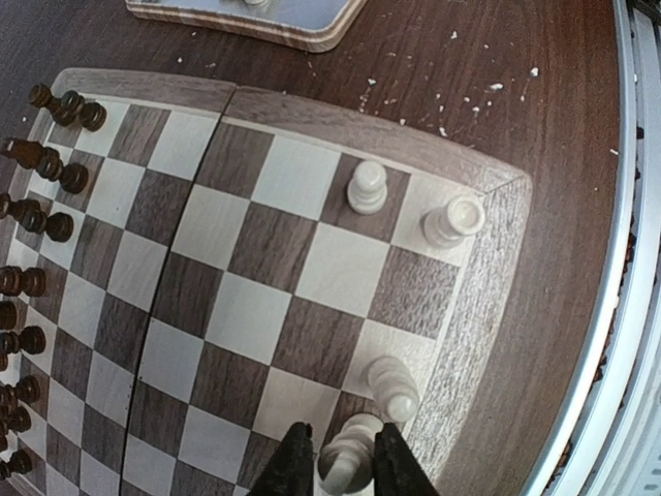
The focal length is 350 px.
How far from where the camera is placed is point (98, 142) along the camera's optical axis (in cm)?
14.6

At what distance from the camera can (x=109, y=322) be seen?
0.137m

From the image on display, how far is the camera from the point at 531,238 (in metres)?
0.158

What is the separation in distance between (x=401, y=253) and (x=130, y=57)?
8.56 inches

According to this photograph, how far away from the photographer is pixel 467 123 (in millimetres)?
165

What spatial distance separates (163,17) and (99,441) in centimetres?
26.1

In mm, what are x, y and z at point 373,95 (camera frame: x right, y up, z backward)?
(17, 85, -168)

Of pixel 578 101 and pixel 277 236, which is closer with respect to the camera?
pixel 277 236

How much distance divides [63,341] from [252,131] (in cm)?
14.4

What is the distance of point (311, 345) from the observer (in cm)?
13.3

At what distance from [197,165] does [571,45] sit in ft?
0.791

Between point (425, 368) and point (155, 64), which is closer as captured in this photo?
point (425, 368)

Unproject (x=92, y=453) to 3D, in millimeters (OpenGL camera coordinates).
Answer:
(-130, -103, -132)

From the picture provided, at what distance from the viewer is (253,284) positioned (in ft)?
0.446

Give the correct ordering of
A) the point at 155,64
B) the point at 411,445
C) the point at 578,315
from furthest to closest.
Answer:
1. the point at 155,64
2. the point at 578,315
3. the point at 411,445

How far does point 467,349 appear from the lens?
0.131 metres

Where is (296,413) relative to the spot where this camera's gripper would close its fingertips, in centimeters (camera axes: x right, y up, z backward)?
(-1.9, -1.0, -3.8)

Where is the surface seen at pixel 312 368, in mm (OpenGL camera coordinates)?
(-11, -43, -132)

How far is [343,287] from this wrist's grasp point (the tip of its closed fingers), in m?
0.059

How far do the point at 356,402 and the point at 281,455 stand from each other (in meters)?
0.062

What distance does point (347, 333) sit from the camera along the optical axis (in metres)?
0.133

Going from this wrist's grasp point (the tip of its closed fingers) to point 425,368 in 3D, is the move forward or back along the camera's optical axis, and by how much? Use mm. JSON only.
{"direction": "forward", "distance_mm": 38}

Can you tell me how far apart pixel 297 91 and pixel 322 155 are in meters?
0.057

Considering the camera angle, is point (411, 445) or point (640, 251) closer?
point (411, 445)

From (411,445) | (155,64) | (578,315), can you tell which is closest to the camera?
(411,445)

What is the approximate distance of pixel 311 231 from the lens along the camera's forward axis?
0.137 meters

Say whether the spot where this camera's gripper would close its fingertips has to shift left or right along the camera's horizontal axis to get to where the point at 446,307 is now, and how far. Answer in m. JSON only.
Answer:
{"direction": "right", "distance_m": 0.041}
